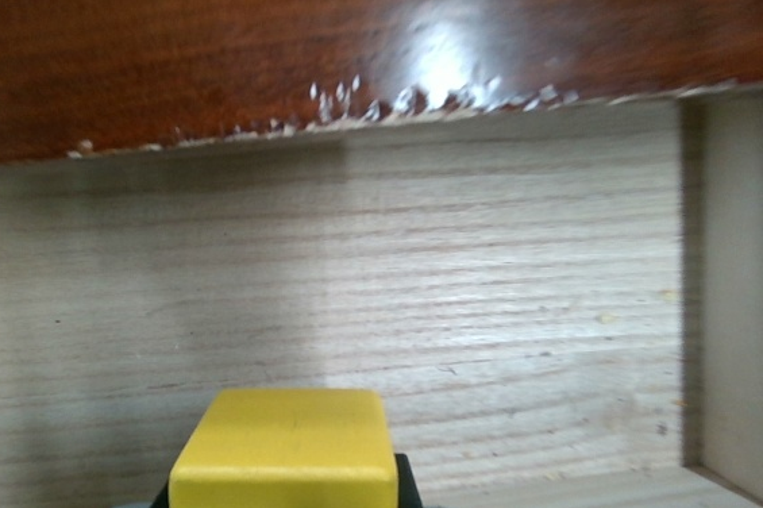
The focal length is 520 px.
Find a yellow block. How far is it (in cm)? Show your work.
Pixel: (284, 477)
Opposite edges: (170, 501), (396, 501)
Apparent size = 396 - 170 = 226 px
True size ≈ 4.8 cm
Depth = focal length * true size / apparent size = 520 * 4.8 / 226 = 11.0 cm
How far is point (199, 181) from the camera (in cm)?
20.2
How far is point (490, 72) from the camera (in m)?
0.119
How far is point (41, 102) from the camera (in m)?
0.116
